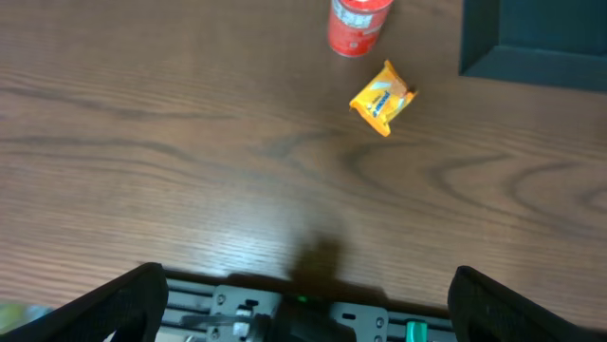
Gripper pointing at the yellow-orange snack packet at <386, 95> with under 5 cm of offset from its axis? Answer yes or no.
no
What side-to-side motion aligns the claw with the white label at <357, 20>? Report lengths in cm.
5.5 cm right
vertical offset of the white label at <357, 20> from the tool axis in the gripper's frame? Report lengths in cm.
7.2 cm up
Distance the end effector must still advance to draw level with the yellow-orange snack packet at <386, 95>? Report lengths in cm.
30.6 cm
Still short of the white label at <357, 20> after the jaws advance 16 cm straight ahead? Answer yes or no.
yes
